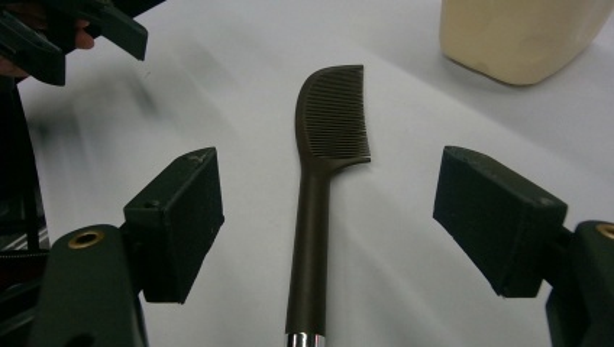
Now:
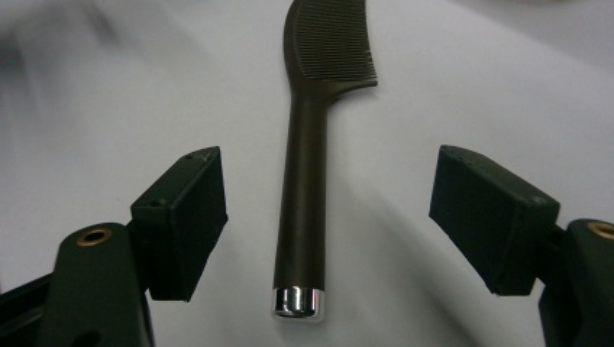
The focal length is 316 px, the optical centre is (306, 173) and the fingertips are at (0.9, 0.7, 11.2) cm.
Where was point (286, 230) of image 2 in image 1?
[295, 286]
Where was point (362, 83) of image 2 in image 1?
[359, 159]
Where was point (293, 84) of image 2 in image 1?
[302, 159]
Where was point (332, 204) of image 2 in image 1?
[333, 263]
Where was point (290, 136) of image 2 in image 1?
[299, 205]
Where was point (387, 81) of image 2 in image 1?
[379, 157]
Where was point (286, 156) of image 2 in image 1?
[296, 223]
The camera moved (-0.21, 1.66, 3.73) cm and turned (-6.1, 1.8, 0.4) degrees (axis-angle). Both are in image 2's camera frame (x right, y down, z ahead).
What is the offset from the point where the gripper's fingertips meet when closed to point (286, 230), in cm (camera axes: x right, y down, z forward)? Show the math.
Match in image 1: (295, 286)
Lens distortion: small
Without the rotation = (295, 286) rotated by (6.1, -1.8, -0.4) degrees = (286, 250)
Shift in y = 250 - 230 = 20 px
Pixels from centre = 250 - 173 = 77 px
Depth = (focal length * move down - pixels from centre * move ahead) / shift = (316 * 1.66 - 77 * 3.73) / 20 = (524.56 - 287.21) / 20 = 237.35 / 20 = 11.9 cm
Right of the camera = (x - centre x) * depth / focal length = (286 - 306) * 11.9 / 316 = -0.8 cm
Down from the camera = (y - centre y) * depth / focal length = (230 - 173) * 11.9 / 316 = 2.1 cm
From the fingertips = (right, down, depth) - fingertips = (-0.8, 2.1, 11.9) - (0.9, 0.7, 11.2) = (-1.7, 1.4, 0.7) cm
Between the fingers? maybe
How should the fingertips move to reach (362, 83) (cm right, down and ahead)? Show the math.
Match in image 1: (359, 159)
Lens distortion: small
Without the rotation = (359, 159) rotated by (6.1, -1.8, -0.4) degrees = (349, 125)
Shift in y = 125 - 83 = 42 px
Pixels from centre = 125 - 173 = -48 px
Depth = (focal length * move down - pixels from centre * move ahead) / shift = (316 * 1.66 - (-48) * 3.73) / 42 = (524.56 - (-179.04)) / 42 = 703.6 / 42 = 16.8 cm
Right of the camera = (x - centre x) * depth / focal length = (362 - 306) * 16.8 / 316 = 3.0 cm
Down from the camera = (y - centre y) * depth / focal length = (83 - 173) * 16.8 / 316 = -4.8 cm
From the fingertips = (right, down, depth) - fingertips = (3.0, -4.8, 16.8) - (0.9, 0.7, 11.2) = (2.1, -5.5, 5.6) cm
Between the fingers? no
